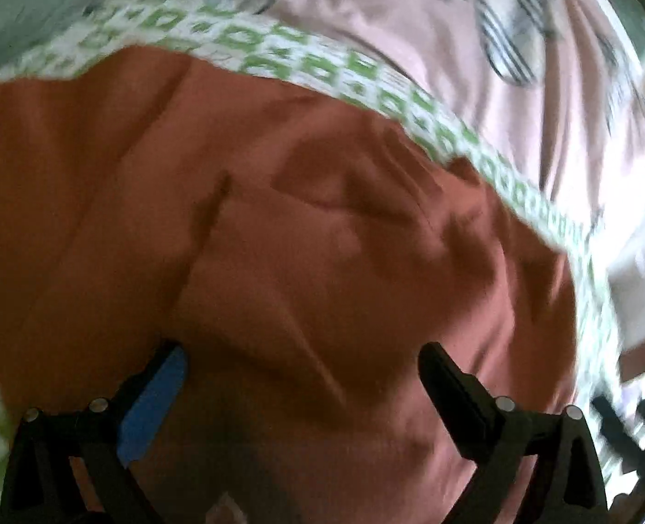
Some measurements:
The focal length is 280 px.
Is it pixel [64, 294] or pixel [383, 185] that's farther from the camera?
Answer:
Pixel [383, 185].
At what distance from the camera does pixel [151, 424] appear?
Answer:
Around 0.068 m.
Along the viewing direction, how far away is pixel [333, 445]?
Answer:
Around 0.106 m.
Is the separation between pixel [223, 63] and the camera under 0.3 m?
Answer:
Yep.
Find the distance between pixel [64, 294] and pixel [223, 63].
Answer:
Around 0.187 m.
